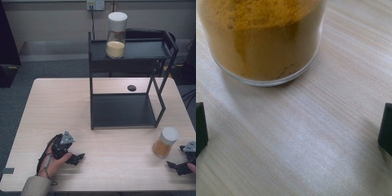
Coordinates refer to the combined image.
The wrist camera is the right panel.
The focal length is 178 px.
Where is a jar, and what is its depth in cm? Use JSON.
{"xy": [260, 41], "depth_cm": 10.4}
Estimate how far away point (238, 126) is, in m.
0.135
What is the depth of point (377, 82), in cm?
14.9
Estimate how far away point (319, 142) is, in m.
0.128
